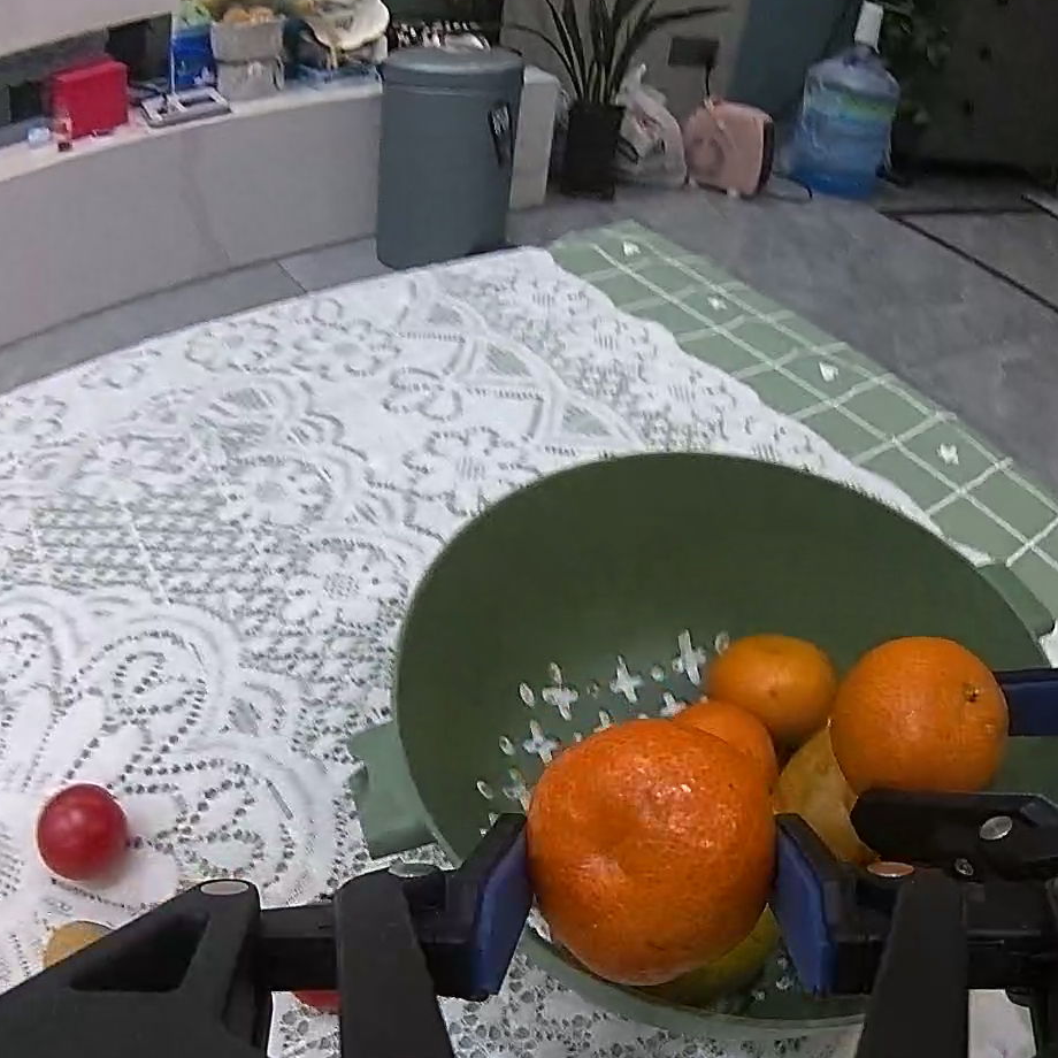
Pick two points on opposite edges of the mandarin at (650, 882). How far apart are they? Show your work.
True size: about 4.5 cm
Opposite edges: (650, 720), (650, 984)
Size in pixels = 984 - 720 = 264 px
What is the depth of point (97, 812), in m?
0.224
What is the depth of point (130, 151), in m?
1.058
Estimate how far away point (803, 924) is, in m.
0.116
